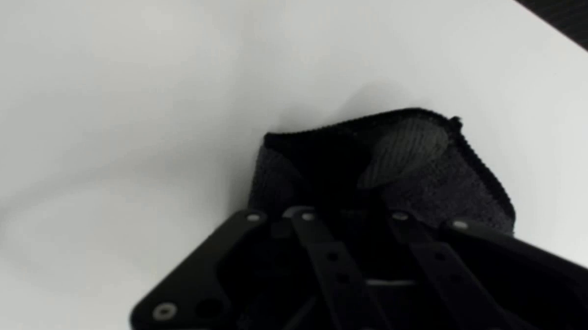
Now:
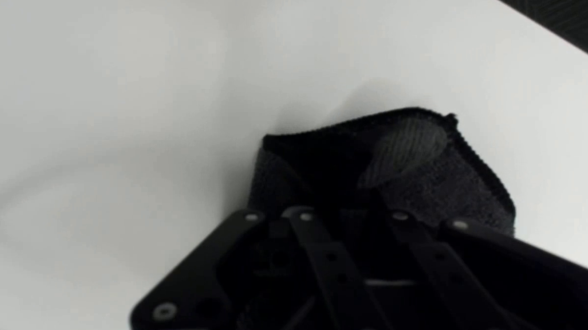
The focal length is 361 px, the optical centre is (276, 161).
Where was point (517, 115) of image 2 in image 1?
[456, 65]
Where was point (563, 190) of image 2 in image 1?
[496, 142]
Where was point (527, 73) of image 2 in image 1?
[470, 26]
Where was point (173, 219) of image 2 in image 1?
[104, 138]
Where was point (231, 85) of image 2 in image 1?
[173, 13]
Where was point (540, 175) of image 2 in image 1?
[475, 125]
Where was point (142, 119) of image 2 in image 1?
[82, 39]
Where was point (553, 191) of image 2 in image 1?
[486, 142]
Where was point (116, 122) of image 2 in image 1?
[55, 40]
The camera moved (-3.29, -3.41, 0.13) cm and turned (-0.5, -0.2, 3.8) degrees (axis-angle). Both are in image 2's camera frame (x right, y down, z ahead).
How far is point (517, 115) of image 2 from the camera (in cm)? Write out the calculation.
Same point in image 1: (456, 65)
Lens distortion: small
Corrected for the turn = (456, 65) rotated by (0.5, 0.2, -3.8) degrees = (451, 50)
Disparity in x = 451 - 517 = -66 px
Pixels from centre = 451 - 276 = 175 px
Depth = (focal length * move right - pixels from centre * move ahead) / disparity = (361 * (-3.29) - 175 * 0.13) / (-66) = (-1187.69 - 22.75) / (-66) = -1210.44 / (-66) = 18.3 cm
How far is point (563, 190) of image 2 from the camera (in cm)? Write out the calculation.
Same point in image 1: (496, 142)
Lens distortion: small
Corrected for the turn = (496, 142) rotated by (0.5, 0.2, -3.8) degrees = (496, 124)
Disparity in x = 496 - 563 = -67 px
Pixels from centre = 496 - 276 = 220 px
Depth = (focal length * move right - pixels from centre * move ahead) / disparity = (361 * (-3.29) - 220 * 0.13) / (-67) = (-1187.69 - 28.6) / (-67) = -1216.29 / (-67) = 18.2 cm
